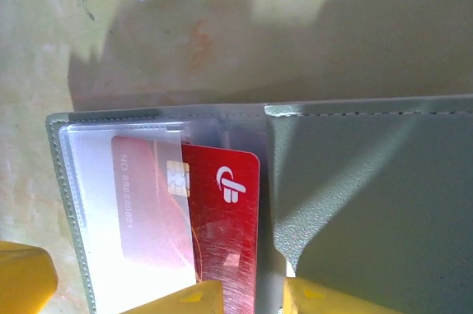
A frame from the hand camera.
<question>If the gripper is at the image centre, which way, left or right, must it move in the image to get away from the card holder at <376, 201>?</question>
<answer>left</answer>
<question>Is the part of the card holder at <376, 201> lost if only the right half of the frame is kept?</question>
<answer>no</answer>
